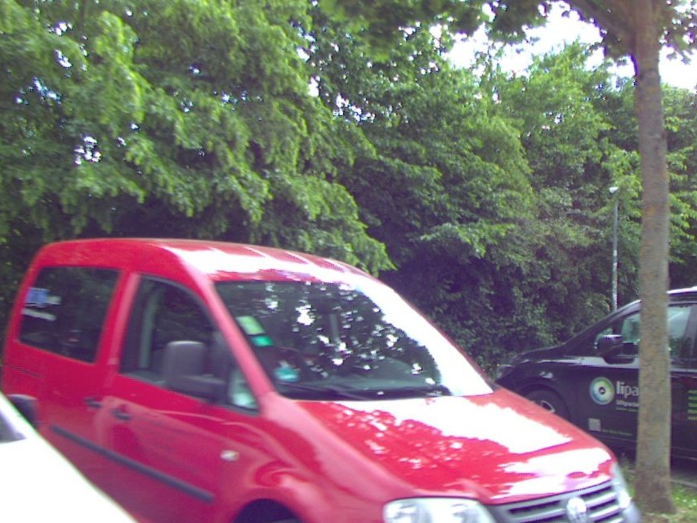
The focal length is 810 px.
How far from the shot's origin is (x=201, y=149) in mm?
10229

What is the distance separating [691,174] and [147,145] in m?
15.4

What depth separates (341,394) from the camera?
132 inches

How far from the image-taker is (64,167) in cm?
961

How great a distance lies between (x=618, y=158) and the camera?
1772 centimetres

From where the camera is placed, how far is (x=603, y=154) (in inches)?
811

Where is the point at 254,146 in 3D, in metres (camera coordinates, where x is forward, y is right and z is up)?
(11.07, -1.29, 1.48)

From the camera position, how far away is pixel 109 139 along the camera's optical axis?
31.6ft

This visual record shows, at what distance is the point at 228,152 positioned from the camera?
32.4 ft

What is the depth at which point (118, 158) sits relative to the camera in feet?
31.6

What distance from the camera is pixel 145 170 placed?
31.2 ft

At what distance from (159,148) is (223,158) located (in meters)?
0.77

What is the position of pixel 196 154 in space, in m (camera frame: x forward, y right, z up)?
(10.16, -1.90, 1.26)

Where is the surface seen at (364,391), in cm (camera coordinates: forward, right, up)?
(354, 6, -56)
